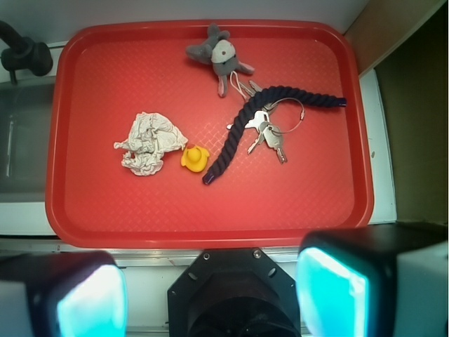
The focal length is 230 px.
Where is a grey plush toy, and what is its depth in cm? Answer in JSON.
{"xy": [219, 55], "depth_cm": 27.8}
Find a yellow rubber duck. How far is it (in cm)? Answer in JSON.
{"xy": [196, 158], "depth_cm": 27.8}
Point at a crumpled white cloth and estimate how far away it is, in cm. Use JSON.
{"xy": [147, 142], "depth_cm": 27.6}
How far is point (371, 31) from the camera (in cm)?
26.6
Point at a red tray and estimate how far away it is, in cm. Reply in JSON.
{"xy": [210, 236], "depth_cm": 27.4}
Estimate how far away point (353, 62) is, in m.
0.302
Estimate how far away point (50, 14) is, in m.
0.280
